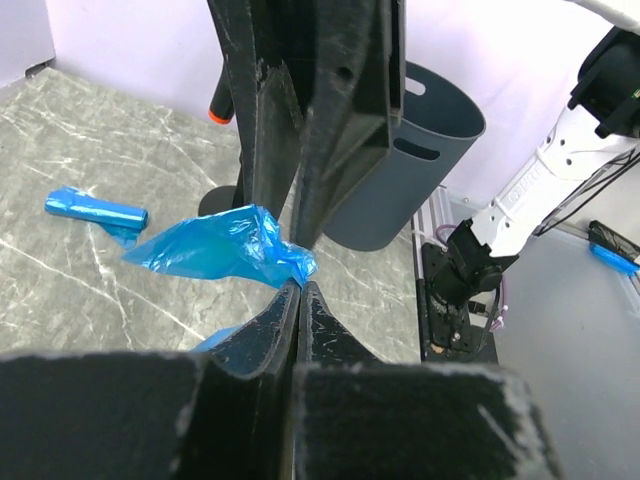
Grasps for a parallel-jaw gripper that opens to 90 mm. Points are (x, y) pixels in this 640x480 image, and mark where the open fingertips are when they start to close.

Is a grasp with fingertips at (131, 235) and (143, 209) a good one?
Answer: No

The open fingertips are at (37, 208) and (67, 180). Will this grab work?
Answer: No

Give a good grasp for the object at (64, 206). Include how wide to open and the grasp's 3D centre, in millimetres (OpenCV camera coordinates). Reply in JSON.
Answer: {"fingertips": [[75, 230], [114, 199]], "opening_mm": 72, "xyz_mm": [-299, -38, 521]}

